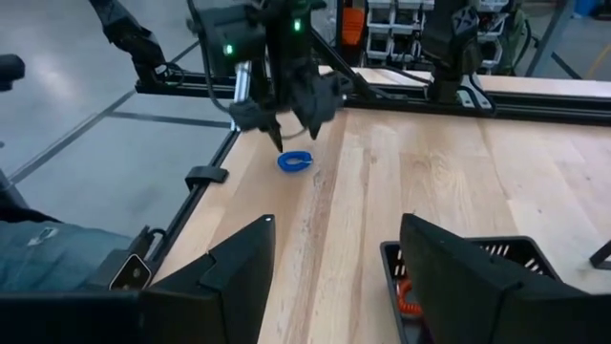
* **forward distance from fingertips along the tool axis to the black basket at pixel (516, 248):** 17 cm.
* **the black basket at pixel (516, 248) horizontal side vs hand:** Right.
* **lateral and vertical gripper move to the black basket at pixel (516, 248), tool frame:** Right by 20 cm, then down by 13 cm.
